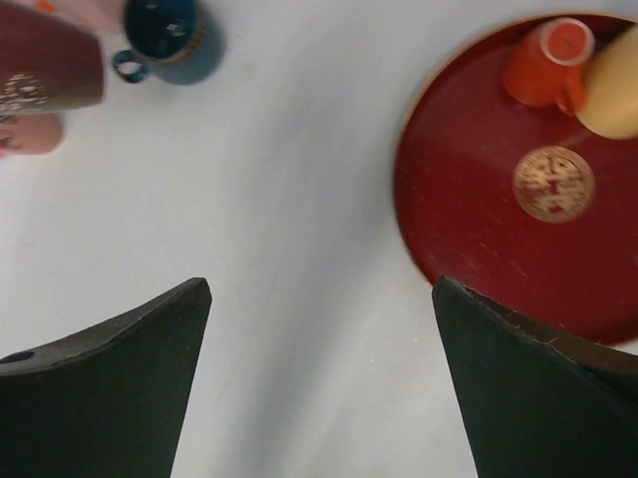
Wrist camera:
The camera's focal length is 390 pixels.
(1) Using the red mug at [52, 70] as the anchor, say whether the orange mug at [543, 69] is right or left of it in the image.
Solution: Right.
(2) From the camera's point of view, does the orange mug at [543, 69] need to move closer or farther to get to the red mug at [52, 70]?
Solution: Closer.
